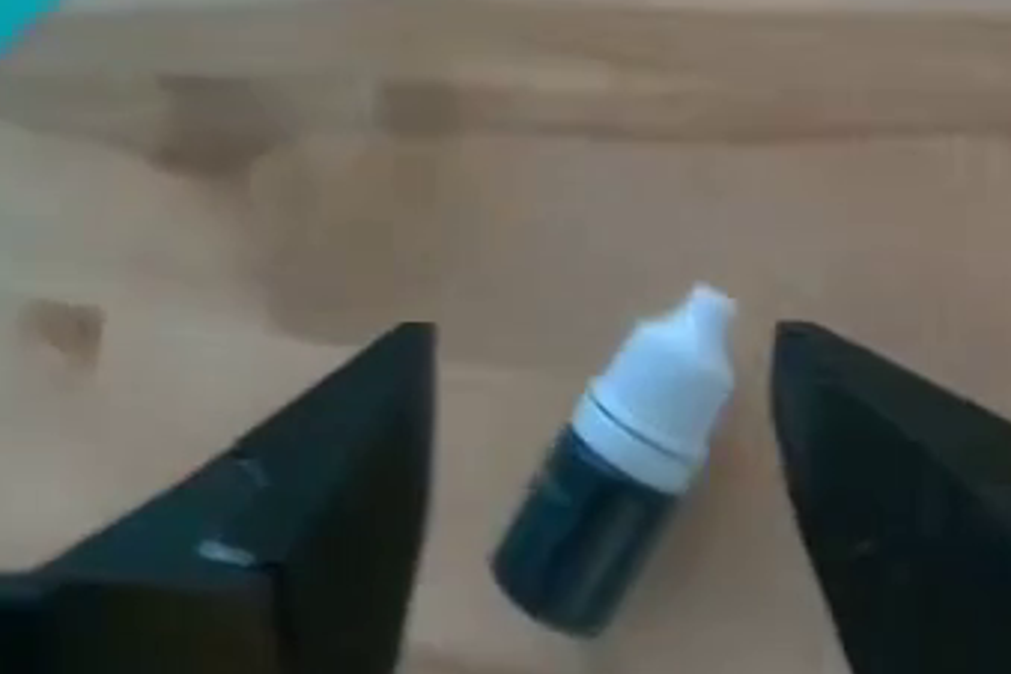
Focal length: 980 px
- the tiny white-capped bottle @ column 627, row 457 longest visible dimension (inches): 2.0
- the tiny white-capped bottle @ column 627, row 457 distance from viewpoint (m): 0.124
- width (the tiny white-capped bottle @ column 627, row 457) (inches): 0.7
